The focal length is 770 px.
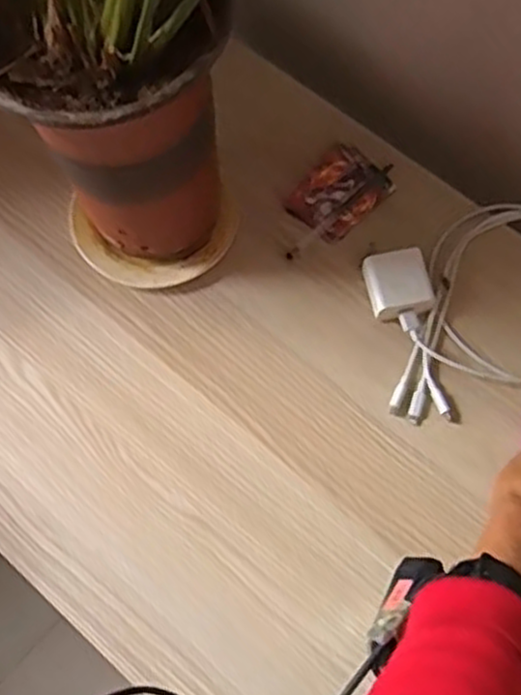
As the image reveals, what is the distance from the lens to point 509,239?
0.692 metres

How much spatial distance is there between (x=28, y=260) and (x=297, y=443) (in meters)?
0.277

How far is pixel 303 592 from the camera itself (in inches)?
23.12

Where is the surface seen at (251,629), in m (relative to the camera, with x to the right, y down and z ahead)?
(-0.007, 0.211, 0.576)

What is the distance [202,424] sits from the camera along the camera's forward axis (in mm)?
643

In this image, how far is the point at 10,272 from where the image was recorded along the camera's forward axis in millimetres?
660

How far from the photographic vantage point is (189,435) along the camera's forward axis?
64.0 cm

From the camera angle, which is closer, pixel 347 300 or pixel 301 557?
pixel 301 557

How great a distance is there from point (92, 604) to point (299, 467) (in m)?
0.191

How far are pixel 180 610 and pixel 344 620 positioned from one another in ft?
0.406

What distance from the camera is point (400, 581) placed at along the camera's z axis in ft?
1.598

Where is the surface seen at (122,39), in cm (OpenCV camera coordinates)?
(-7.9, -17.6, 44.5)

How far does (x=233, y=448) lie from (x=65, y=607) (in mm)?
178

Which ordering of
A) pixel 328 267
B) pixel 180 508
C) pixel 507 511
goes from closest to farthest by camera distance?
1. pixel 507 511
2. pixel 180 508
3. pixel 328 267

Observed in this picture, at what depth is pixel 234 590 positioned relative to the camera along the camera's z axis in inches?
23.17

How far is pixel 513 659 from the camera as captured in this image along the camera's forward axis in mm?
377

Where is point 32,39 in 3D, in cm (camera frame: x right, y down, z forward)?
(-14.2, -19.1, 48.0)

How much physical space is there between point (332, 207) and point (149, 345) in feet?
0.674

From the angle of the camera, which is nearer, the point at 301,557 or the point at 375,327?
the point at 301,557

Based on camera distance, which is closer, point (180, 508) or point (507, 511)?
point (507, 511)

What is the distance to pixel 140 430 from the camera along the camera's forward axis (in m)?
0.640

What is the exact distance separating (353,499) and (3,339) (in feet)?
1.048

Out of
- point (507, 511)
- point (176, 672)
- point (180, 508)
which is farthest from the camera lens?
point (180, 508)
